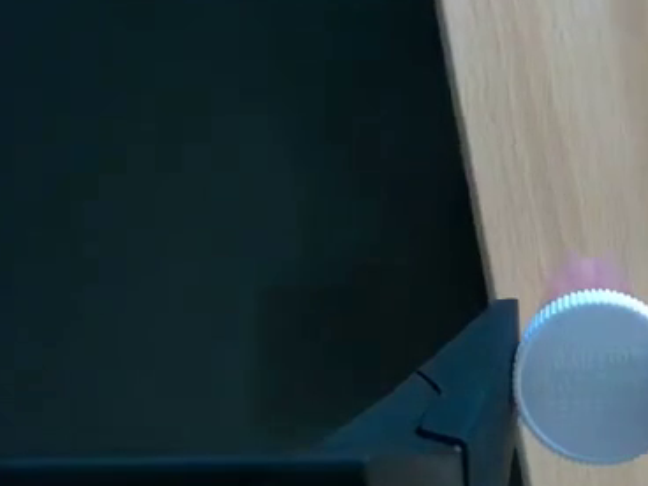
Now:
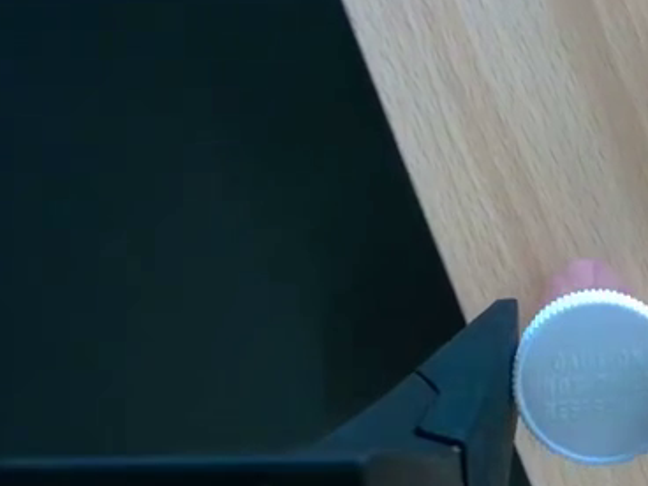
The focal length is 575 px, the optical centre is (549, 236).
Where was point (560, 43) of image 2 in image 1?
[622, 93]
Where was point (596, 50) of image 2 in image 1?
out of view
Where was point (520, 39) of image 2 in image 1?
[590, 82]
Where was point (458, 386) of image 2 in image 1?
on the gripper
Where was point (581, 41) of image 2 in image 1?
[640, 95]
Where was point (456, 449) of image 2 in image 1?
on the gripper
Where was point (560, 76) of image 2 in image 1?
[618, 121]
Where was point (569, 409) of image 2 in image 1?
moved
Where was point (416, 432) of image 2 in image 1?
on the gripper
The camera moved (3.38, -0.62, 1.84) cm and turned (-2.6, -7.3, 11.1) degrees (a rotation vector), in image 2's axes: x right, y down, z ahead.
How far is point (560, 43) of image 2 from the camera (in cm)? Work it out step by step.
Same point in image 1: (622, 93)
Lens distortion: small
With the camera's turn undone = (622, 93) rotated by (2.6, 7.3, -11.1) degrees = (666, 43)
Shift in x = 666 - 560 = 106 px
Pixels from centre = 666 - 549 = 117 px
Depth = (focal length * move right - pixels from centre * move ahead) / shift = (575 * 3.38 - 117 * 1.84) / 106 = (1943.5 - 215.28) / 106 = 1728.22 / 106 = 16.3 cm
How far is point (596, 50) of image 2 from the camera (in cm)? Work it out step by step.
Same point in image 1: out of view, so can't triangulate
Depth by eye ≈ 16.4 cm
